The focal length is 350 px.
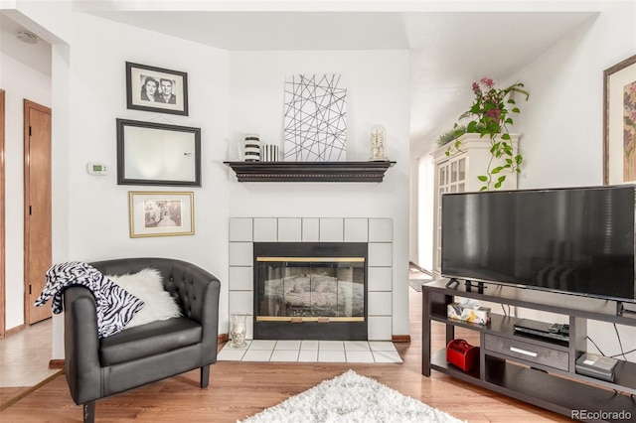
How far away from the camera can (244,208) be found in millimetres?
2930

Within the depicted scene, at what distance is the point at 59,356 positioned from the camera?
2410mm

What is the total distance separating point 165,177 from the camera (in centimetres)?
269

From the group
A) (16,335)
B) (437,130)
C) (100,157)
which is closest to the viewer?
(100,157)

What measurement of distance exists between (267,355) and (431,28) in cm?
269

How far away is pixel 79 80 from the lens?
95.7 inches

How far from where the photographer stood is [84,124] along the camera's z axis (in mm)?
2443

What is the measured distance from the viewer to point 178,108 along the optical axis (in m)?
2.73

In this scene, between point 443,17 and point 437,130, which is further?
point 437,130

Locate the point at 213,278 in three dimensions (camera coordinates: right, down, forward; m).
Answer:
(-0.64, 0.41, 2.11)

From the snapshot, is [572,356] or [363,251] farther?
[363,251]

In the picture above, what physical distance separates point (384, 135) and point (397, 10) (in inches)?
34.3

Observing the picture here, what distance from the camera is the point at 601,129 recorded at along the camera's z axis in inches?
89.7

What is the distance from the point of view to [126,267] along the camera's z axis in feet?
7.61

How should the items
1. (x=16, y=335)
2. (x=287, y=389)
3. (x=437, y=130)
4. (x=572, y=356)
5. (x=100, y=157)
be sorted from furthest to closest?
(x=437, y=130) > (x=16, y=335) > (x=100, y=157) > (x=287, y=389) > (x=572, y=356)

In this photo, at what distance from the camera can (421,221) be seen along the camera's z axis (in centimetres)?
623

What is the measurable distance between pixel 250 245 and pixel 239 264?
0.19 meters

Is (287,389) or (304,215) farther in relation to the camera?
(304,215)

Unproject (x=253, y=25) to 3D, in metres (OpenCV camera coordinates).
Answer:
(-0.46, -1.34, 2.50)

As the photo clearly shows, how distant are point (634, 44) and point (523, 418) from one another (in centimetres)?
223

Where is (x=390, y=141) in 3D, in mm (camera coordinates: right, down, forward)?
(600, -583, 2893)

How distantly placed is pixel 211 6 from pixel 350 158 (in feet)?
4.87

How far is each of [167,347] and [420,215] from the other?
206 inches
